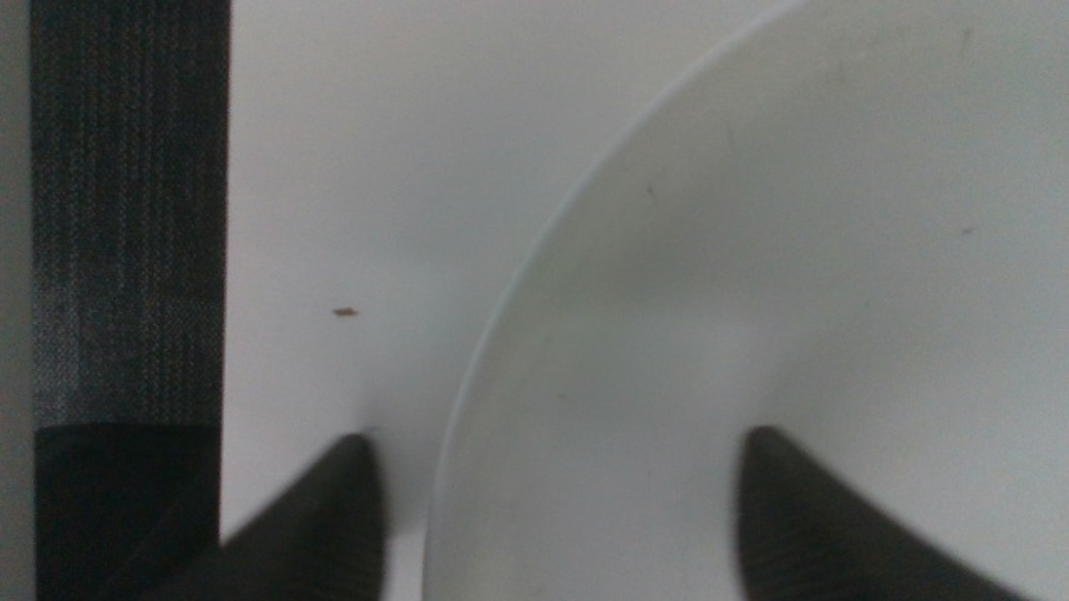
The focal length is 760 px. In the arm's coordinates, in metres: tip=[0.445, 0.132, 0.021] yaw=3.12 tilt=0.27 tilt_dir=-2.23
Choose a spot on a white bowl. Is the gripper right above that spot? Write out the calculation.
White bowl: at (795, 274)
Going straight down, the gripper lands at: (541, 461)
Gap right in the image ≈ 0.047 m
Gap up in the image ≈ 0.032 m
Image right, in the arm's axes = (cos(yaw), sin(yaw)) = (cos(3.12), sin(3.12)) = (-1.000, 0.022)
Image up, in the arm's axes = (-sin(yaw), cos(yaw)) = (-0.022, -1.000)
Move = gap right × image right + gap up × image up = 0.047 × (-1.000, 0.022) + 0.032 × (-0.022, -1.000) = (-0.048, -0.031) m
Target = tip + move = (0.445, 0.132) + (-0.048, -0.031) = (0.397, 0.101) m
Length of the move = √((-0.048)² + (-0.031)²) = 0.057 m
Lined up (within 0.02 m)? 0.057 ≥ 0.02, so no
